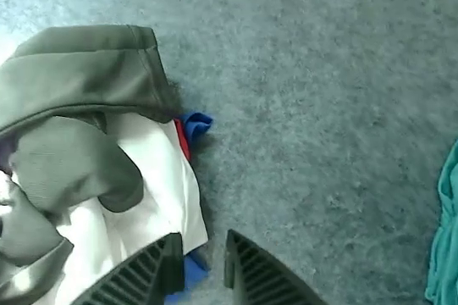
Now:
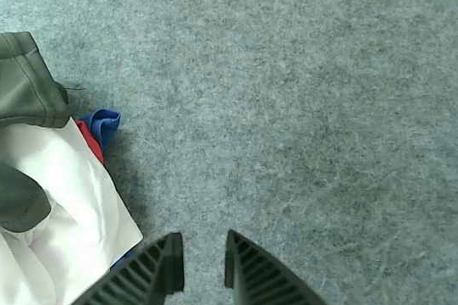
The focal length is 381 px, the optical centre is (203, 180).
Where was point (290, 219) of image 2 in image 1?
[351, 255]
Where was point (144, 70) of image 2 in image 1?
[241, 83]
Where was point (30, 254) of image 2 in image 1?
[115, 233]
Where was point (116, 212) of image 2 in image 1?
[196, 212]
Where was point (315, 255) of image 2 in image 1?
[368, 295]
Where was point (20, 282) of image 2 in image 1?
[107, 258]
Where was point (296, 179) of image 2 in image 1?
[365, 219]
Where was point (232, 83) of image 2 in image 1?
[321, 114]
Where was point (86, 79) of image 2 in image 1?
[185, 79]
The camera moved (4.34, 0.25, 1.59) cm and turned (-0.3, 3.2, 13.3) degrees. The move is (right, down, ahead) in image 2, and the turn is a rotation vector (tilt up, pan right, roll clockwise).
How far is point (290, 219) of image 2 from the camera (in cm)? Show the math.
Same point in image 1: (351, 255)
Lens distortion: small
Corrected for the turn = (351, 255) rotated by (0.3, -3.2, -13.3) degrees = (340, 219)
Disparity in x = 340 − 290 = 50 px
Pixels from centre = 340 − 203 = 137 px
Depth = (focal length × move right − pixels from centre × move ahead) ÷ disparity = (381 × 4.34 − 137 × 1.59) ÷ 50 = (1653.54 − 217.83) ÷ 50 = 1435.71 ÷ 50 = 28.7 cm
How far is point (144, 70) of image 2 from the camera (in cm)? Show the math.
Same point in image 1: (241, 83)
Lens distortion: small
Corrected for the turn = (241, 83) rotated by (0.3, -3.2, -13.3) degrees = (196, 77)
Disparity in x = 196 − 144 = 52 px
Pixels from centre = 196 − 203 = -7 px
Depth = (focal length × move right − pixels from centre × move ahead) ÷ disparity = (381 × 4.34 − (-7) × 1.59) ÷ 52 = (1653.54 − (-11.13)) ÷ 52 = 1664.67 ÷ 52 = 32.0 cm
